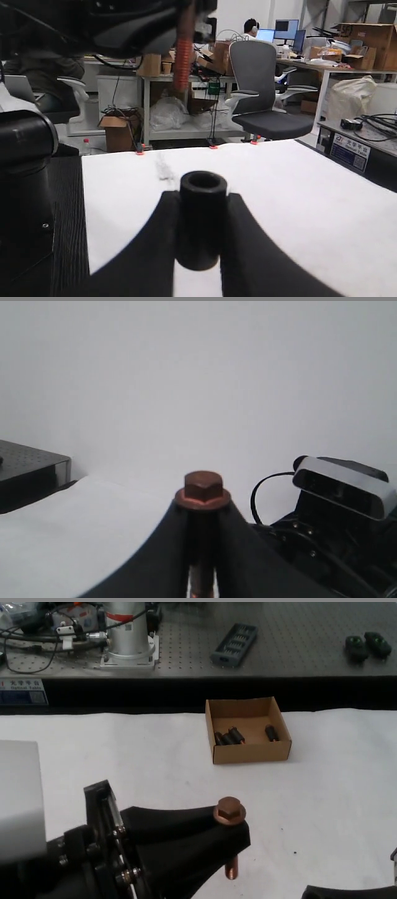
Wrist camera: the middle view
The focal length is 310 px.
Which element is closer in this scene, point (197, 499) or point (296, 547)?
point (197, 499)

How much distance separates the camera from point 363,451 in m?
0.635

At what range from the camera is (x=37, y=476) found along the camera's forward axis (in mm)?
823

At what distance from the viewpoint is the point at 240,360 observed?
27.11 inches

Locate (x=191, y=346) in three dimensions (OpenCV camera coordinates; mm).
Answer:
(-18, -215, 726)

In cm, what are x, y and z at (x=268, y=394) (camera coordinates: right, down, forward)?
(15.4, -9.4, 68.0)

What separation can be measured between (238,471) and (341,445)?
0.233 meters

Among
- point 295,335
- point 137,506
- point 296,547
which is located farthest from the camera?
point 137,506

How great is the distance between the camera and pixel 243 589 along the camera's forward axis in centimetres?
6.3

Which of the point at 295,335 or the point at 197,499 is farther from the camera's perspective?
the point at 295,335

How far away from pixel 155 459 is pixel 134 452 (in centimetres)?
6.7

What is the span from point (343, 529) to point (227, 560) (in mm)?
232

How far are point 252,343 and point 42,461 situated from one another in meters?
0.653

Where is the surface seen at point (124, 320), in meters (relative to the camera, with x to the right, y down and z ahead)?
(-0.189, -0.295, 0.782)

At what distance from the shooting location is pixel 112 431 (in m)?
0.857

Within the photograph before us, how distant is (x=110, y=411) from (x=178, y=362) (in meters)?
0.245

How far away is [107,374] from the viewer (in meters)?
0.830

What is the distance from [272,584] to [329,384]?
63.7cm

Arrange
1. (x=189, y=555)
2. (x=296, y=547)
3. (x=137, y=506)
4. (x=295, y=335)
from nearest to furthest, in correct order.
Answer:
1. (x=189, y=555)
2. (x=296, y=547)
3. (x=295, y=335)
4. (x=137, y=506)

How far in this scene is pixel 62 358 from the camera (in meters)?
0.875

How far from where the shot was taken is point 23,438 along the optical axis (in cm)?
98.6

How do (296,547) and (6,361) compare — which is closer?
(296,547)

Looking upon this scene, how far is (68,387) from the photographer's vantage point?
0.886m
